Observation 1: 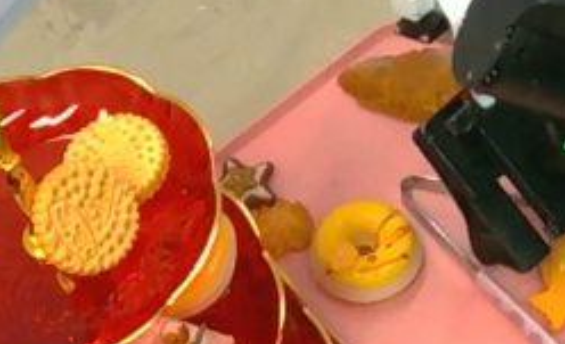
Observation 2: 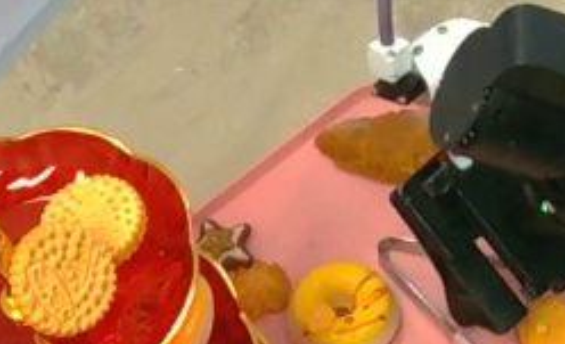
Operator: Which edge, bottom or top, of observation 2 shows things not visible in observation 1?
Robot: top
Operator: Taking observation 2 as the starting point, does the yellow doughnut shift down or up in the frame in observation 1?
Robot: up
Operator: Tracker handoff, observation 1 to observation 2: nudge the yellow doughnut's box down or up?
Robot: down
